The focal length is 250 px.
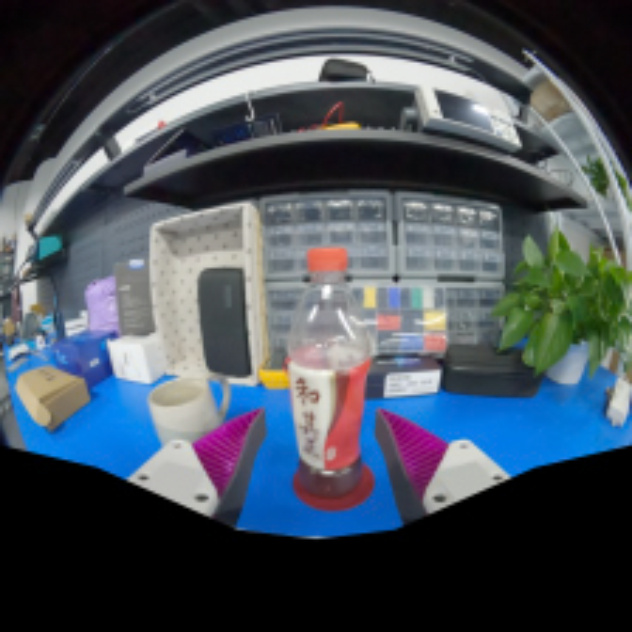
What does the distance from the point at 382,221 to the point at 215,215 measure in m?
0.34

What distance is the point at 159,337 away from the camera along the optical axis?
0.48 m

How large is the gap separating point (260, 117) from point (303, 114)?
0.12 m

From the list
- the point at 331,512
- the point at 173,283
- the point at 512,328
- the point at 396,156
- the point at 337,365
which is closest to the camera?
the point at 337,365

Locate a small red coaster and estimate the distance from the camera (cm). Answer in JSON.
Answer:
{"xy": [337, 500], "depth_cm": 19.0}

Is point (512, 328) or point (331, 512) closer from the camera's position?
point (331, 512)

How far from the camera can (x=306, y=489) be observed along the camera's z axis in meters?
0.20

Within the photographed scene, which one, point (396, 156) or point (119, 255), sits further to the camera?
point (119, 255)

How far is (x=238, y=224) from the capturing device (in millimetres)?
482

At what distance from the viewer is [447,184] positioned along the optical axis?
525 millimetres

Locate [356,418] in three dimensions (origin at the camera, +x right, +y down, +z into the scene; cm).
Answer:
(2.9, 7.8, 17.1)

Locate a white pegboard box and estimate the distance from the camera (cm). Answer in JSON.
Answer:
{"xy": [179, 297], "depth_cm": 53.5}

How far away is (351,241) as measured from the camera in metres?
0.49

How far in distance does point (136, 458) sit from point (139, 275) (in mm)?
462

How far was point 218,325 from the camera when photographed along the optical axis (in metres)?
0.46

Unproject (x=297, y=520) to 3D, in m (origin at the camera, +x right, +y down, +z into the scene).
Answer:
(-0.019, 0.192, 0.167)

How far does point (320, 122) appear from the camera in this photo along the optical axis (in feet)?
1.81

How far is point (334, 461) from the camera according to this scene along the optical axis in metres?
0.18

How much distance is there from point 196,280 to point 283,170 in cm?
32.4

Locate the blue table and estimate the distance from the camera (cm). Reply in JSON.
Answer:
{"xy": [509, 430], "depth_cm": 23.6}

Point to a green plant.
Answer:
(574, 300)

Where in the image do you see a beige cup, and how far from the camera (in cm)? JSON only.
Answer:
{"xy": [184, 407], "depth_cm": 19.8}

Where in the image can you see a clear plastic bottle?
[331,368]
